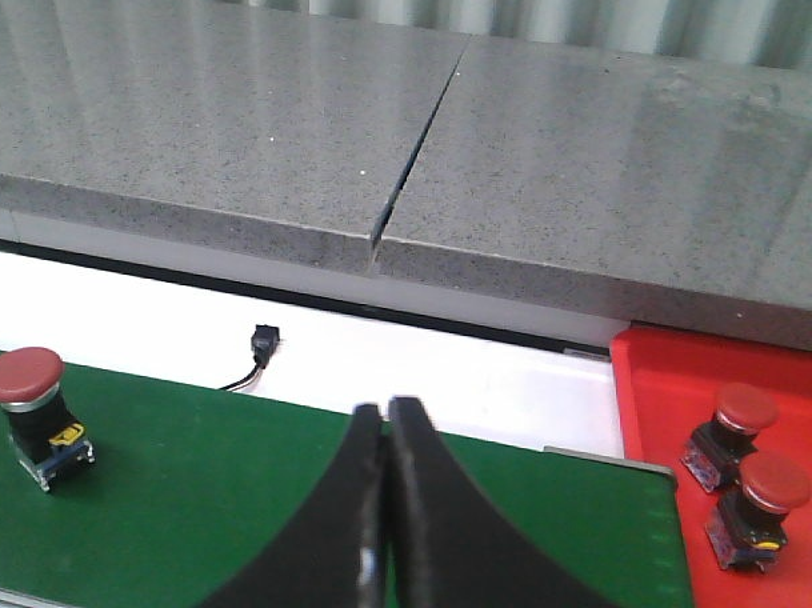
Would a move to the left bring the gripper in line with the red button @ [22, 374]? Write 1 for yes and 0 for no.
1
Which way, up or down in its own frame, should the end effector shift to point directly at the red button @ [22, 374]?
down
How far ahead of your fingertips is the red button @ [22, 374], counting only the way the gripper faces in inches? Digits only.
7.6
